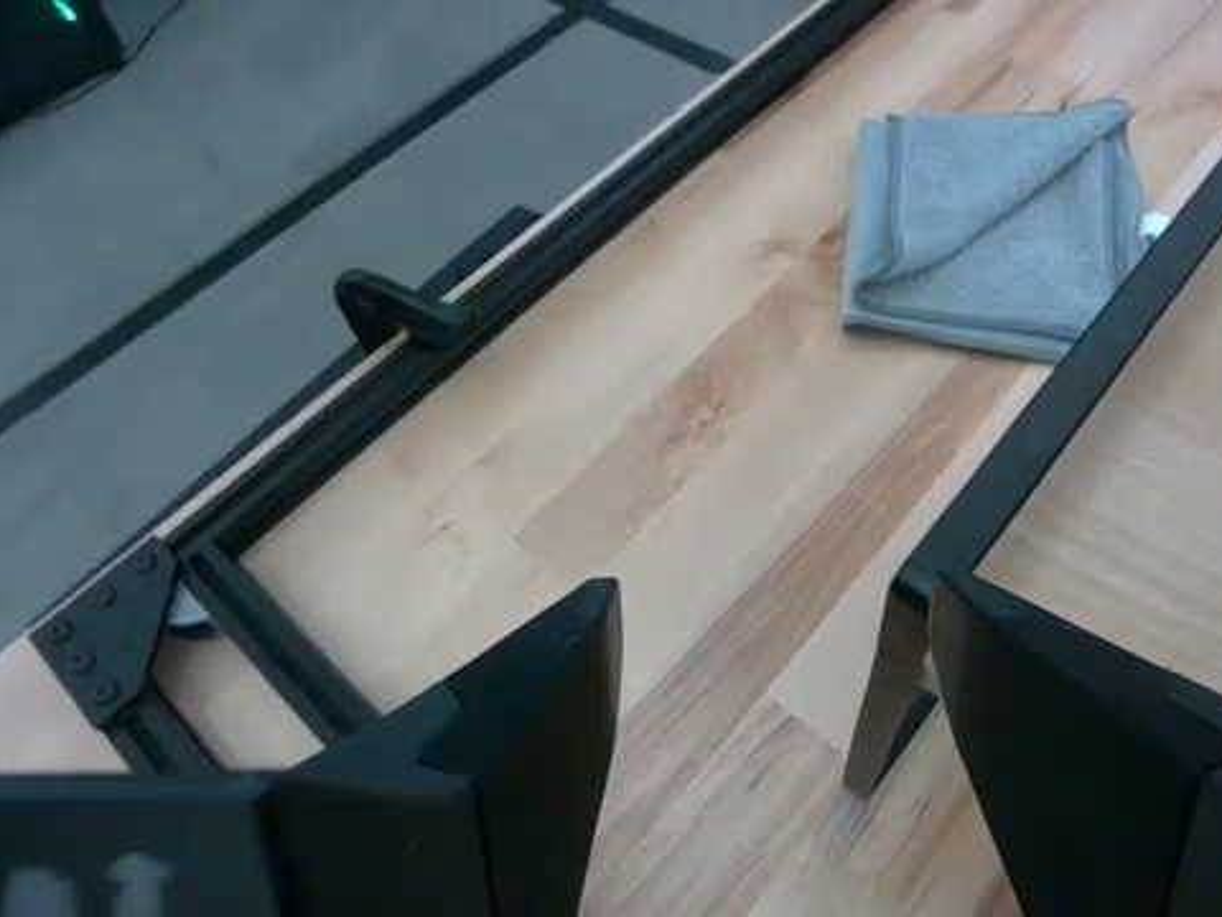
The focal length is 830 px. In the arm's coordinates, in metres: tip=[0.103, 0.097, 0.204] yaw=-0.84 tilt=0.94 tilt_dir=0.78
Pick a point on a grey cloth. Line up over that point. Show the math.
Grey cloth: pixel (996, 245)
Spot straight below the gripper: (767, 868)
Offset right in the picture ≈ 0.131 m
Offset up in the picture ≈ 0.288 m
Picture right, in the arm's axes = (cos(yaw), sin(yaw)) = (cos(-0.84), sin(-0.84)) = (0.667, -0.745)
Picture up, in the arm's axes = (-sin(yaw), cos(yaw)) = (0.745, 0.667)
Move = offset right * picture right + offset up * picture up = 0.131 * (0.667, -0.745) + 0.288 * (0.745, 0.667) = (0.302, 0.095) m
Target = tip + move = (0.103, 0.097) + (0.302, 0.095) = (0.405, 0.192) m
Distance to move = sqrt(0.302^2 + 0.095^2) = 0.317 m
Lined up to begin with (within 0.02 m)? 0.317 >= 0.02, so no
